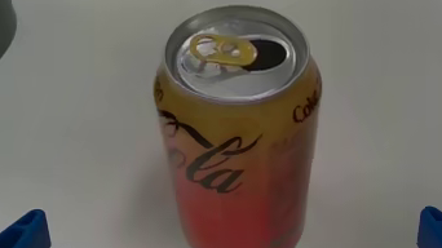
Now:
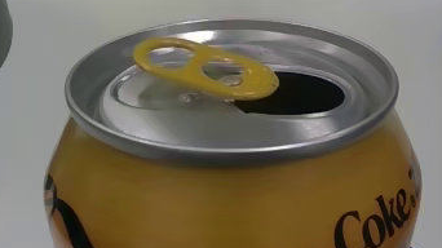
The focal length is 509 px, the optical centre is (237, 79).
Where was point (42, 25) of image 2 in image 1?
[42, 19]
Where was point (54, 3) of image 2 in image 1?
[53, 2]
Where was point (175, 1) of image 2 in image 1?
out of view
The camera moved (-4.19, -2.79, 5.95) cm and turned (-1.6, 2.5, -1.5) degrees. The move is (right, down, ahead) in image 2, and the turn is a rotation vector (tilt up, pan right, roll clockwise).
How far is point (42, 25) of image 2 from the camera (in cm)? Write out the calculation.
Same point in image 1: (42, 19)
Lens distortion: small
With the camera's turn undone = (42, 19) rotated by (1.6, -2.5, 1.5) degrees = (17, -2)
Shift in y = -2 - 25 = -27 px
Pixels from centre = -2 - 79 = -81 px
Depth = (focal length * move down - pixels from centre * move ahead) / shift = (509 * (-2.79) - (-81) * 5.95) / (-27) = (-1420.11 - (-481.95)) / (-27) = -938.16 / (-27) = 34.7 cm
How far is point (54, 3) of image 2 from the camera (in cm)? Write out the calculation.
Same point in image 1: (53, 2)
Lens distortion: small
With the camera's turn undone = (53, 2) rotated by (1.6, -2.5, 1.5) degrees = (29, -19)
Shift in x = 29 - 54 = -25 px
Pixels from centre = 29 - 237 = -208 px
Depth = (focal length * move right - pixels from centre * move ahead) / shift = (509 * (-4.19) - (-208) * 5.95) / (-25) = (-2132.71 - (-1237.6)) / (-25) = -895.11 / (-25) = 35.8 cm
